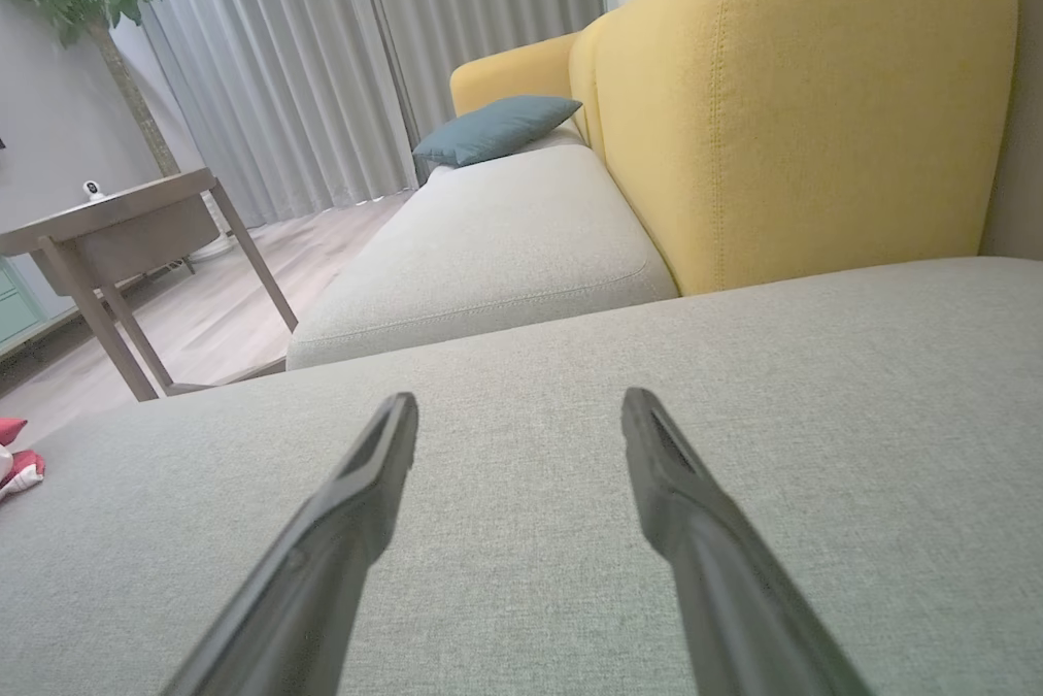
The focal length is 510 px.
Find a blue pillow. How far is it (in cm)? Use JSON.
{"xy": [495, 130], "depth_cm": 164.2}
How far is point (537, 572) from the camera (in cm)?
23.9
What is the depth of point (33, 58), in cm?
253.7
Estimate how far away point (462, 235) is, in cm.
83.3
